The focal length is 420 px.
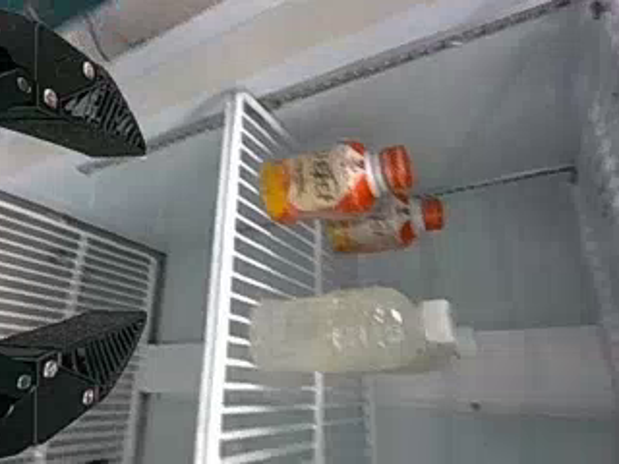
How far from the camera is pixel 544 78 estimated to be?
395mm

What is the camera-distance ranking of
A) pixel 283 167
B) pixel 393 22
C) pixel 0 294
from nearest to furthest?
pixel 393 22, pixel 283 167, pixel 0 294

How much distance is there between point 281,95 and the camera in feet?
1.347

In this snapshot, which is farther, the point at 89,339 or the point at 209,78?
the point at 209,78

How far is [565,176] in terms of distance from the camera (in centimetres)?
55.3

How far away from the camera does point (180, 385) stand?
0.718 meters

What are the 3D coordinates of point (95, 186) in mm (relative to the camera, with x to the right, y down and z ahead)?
(-307, -65, 583)

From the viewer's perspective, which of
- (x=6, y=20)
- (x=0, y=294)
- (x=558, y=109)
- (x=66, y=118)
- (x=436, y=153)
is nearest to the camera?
(x=6, y=20)

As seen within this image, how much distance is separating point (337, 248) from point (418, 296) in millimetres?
164

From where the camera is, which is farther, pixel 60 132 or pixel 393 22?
pixel 393 22

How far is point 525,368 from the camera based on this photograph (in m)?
0.509

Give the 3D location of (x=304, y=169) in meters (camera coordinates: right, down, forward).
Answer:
(-0.005, -0.055, 0.367)

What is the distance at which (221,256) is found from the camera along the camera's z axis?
1.069 ft

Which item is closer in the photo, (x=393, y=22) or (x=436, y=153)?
(x=393, y=22)

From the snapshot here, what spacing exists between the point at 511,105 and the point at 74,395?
0.447 m

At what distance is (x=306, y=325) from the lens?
320mm

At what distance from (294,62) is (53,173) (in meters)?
0.381

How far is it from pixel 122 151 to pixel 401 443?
518 millimetres

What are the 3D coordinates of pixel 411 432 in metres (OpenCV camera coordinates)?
(0.129, 0.256, 0.543)

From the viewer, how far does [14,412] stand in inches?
4.40

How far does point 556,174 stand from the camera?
559mm

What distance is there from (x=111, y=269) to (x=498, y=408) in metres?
0.652

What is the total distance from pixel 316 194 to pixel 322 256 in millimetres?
154
